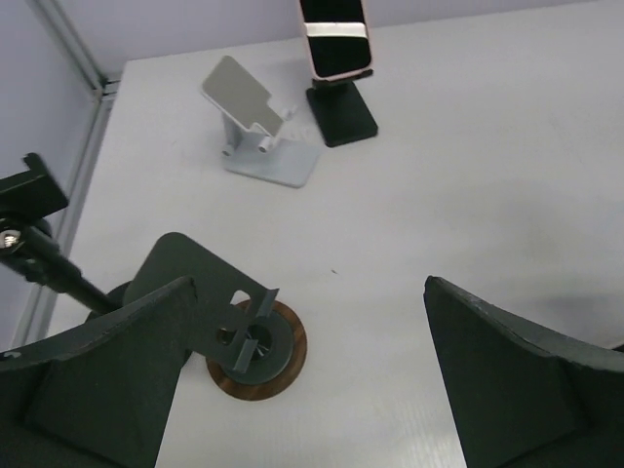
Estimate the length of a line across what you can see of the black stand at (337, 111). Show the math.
Real span ≈ 7.2 cm
Edge pixels: (315, 121), (364, 101)
Span in pixels = √((364 − 315)² + (121 − 101)²) = 53 px
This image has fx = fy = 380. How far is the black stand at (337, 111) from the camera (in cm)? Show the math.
Depth = focal length × real span / span in pixels = 380 × 7.2 / 53 = 51.6 cm
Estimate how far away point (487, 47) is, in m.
0.561
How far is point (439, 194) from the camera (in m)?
0.427
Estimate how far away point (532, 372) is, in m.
0.076
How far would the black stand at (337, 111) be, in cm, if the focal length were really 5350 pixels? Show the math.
Depth = focal length × real span / span in pixels = 5350 × 7.2 / 53 = 726.8 cm
